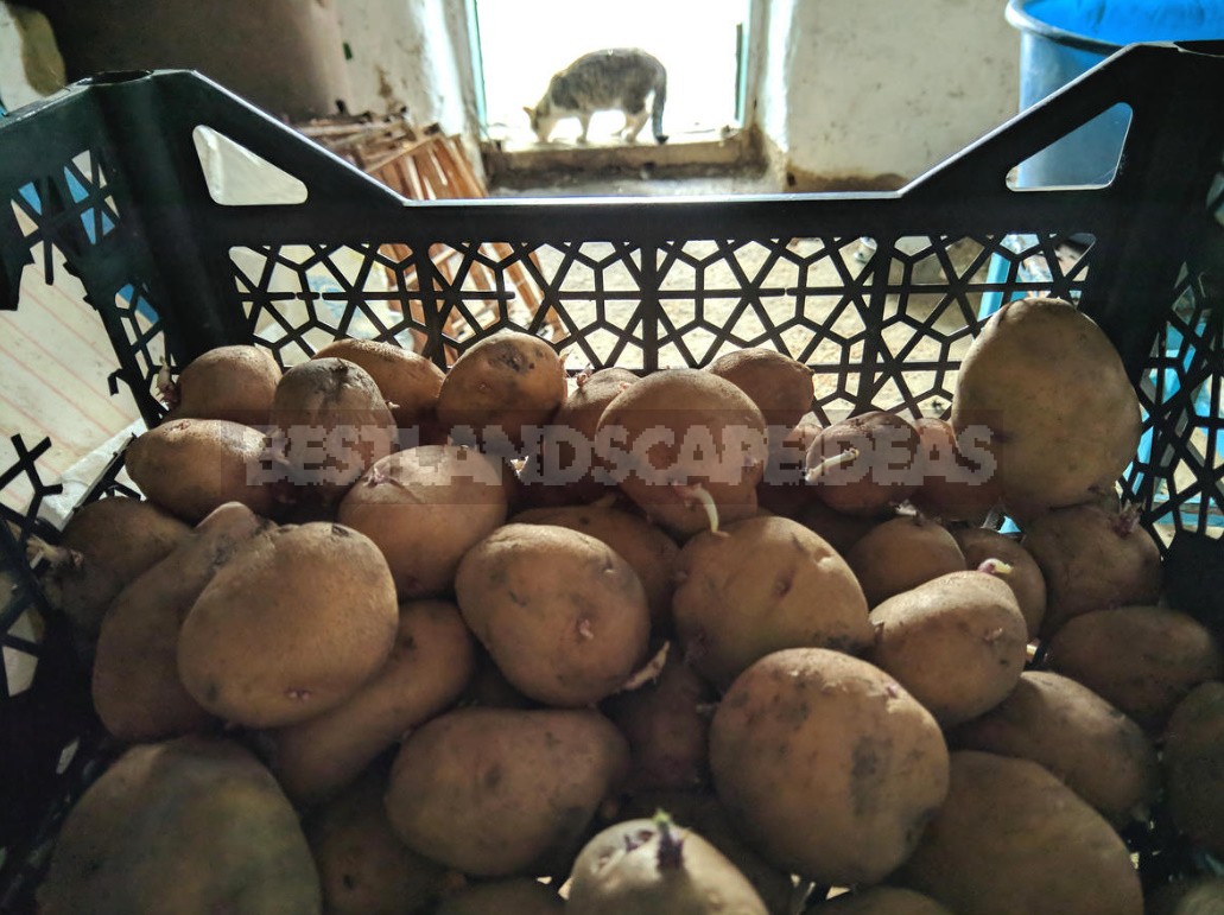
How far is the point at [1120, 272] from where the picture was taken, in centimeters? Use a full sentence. The range from the camera to the point at [1120, 272] is 129.0 centimeters.
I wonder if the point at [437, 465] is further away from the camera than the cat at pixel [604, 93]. nope
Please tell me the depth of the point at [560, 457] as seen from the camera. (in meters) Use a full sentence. The depth of the point at [560, 457] is 1.273 meters.
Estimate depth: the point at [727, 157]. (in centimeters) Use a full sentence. The z-distance from the camera to the point at [727, 157] is 326.8 centimeters.
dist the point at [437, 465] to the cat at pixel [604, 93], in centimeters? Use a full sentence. The cat at pixel [604, 93] lies at a distance from the point at [437, 465] of about 221.8 centimeters.
